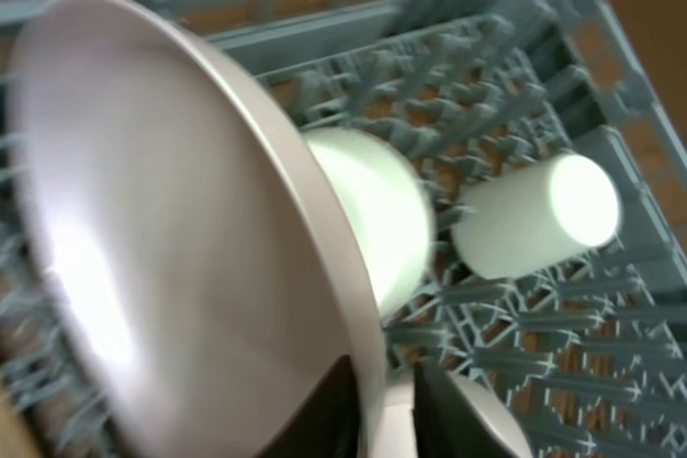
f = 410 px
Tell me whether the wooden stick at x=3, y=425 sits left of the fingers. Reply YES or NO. YES
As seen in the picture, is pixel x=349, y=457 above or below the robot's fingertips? Below
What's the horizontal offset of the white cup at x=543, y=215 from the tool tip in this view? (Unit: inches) 3.6 in to the right
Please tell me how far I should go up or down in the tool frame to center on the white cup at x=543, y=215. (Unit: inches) 0.9 in down
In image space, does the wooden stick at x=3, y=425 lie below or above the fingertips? Below
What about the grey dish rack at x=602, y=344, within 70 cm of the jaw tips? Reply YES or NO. YES
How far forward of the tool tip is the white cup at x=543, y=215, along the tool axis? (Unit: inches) About 5.9 in
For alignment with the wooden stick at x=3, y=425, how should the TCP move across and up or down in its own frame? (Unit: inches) 7.1 in to the left, then 3.7 in down
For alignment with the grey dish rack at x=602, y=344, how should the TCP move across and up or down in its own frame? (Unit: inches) 7.4 in to the right, then 6.7 in down
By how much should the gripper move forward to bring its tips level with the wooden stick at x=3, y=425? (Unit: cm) About 6.3 cm
